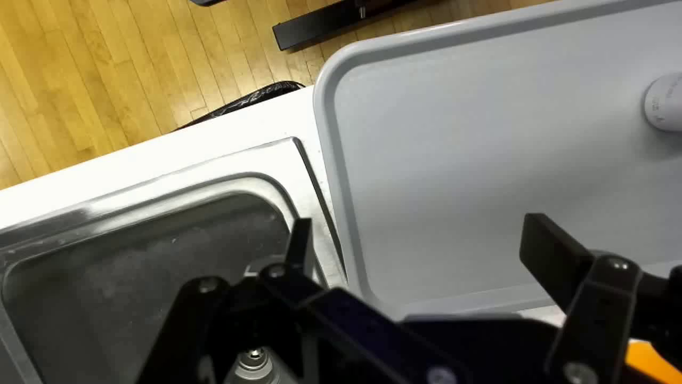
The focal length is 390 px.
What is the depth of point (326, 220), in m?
0.423
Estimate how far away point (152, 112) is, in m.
1.298
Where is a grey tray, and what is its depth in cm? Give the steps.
Pixel: (484, 128)
Edge pixels: (332, 197), (658, 131)
Size in the image = √((658 − 332)² + (197 − 131)²) = 333 px
Actual size ≈ 33.9 cm
Depth = focal length × actual size ÷ size in the image = 390 × 33.9 ÷ 333 = 39.7 cm
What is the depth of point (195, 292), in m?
0.106
